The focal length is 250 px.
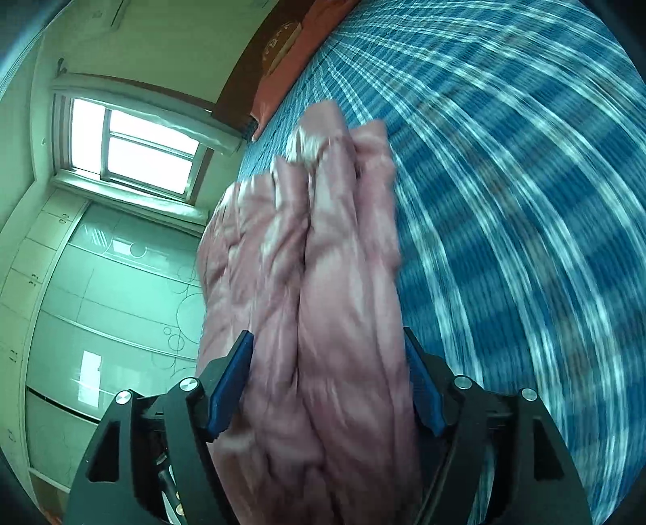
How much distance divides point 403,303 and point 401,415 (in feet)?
0.274

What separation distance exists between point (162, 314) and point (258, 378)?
2.427m

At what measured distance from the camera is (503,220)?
0.109 meters

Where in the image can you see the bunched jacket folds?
(323, 283)

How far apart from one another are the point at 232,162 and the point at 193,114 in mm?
585

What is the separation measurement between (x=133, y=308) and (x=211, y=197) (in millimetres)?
1335

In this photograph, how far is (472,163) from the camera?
0.433 ft

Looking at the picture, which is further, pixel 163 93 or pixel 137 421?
pixel 163 93

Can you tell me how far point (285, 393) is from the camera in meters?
0.106

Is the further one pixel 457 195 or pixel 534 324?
pixel 457 195

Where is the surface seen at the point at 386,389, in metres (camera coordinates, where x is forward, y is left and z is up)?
(0.093, -0.025, -0.047)

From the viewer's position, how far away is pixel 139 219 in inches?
87.59

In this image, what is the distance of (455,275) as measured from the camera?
0.132 metres

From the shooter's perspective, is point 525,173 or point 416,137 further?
point 416,137

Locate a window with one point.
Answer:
(133, 150)

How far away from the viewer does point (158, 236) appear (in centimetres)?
229.7

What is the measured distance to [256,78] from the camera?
127.3 cm

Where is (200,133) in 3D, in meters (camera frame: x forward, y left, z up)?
(1.499, 0.959, 1.075)

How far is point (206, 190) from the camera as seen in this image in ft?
7.019
